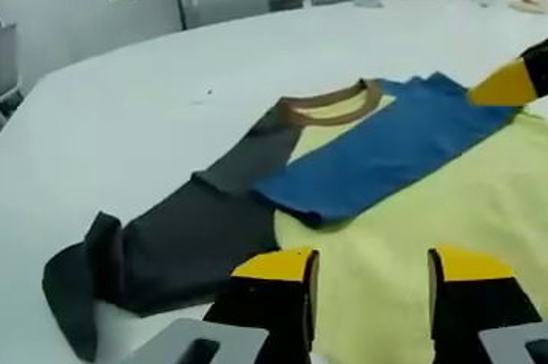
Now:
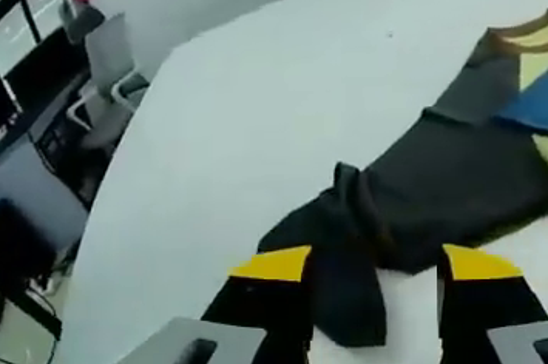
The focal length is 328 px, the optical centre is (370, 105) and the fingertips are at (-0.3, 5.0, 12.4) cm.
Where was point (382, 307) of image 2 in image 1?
[95, 336]
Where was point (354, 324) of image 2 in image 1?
[78, 342]
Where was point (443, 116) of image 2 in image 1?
[207, 183]
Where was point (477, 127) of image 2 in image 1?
[233, 197]
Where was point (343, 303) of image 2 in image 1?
[68, 325]
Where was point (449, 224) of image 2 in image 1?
[169, 282]
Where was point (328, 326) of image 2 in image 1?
[69, 340]
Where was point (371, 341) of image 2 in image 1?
[86, 357]
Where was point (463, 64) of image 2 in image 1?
[247, 131]
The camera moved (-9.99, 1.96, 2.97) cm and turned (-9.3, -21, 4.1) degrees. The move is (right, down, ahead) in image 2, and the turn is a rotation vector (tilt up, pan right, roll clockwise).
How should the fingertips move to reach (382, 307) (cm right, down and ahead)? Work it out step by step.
Match in image 1: (95, 336)
Lens distortion: too large to triangulate
Estimated depth ≈ 14.2 cm
Right of the camera ≈ 0.6 cm
Down from the camera ≈ 10.1 cm
From the fingertips = (right, down, depth) − fingertips = (0.6, 10.1, 14.2) − (-0.3, 5.0, 12.4) = (0.9, 5.1, 1.8) cm
Between the fingers? no
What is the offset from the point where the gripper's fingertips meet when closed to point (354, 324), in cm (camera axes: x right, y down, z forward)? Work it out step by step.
Match in image 1: (78, 342)
Lens distortion: too large to triangulate
Estimated depth ≈ 13.8 cm
Right of the camera ≈ -0.8 cm
Down from the camera ≈ 11.0 cm
From the fingertips = (right, down, depth) − fingertips = (-0.8, 11.0, 13.8) − (-0.3, 5.0, 12.4) = (-0.5, 6.0, 1.4) cm
Between the fingers? no
